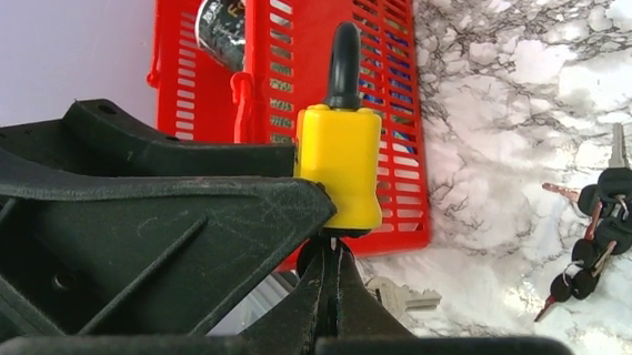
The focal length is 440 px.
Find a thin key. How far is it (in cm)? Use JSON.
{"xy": [618, 183], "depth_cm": 33.1}
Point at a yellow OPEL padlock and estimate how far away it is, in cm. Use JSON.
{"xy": [339, 133], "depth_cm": 12.1}
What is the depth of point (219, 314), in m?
0.126
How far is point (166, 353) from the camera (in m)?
0.034
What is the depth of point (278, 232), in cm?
12.1
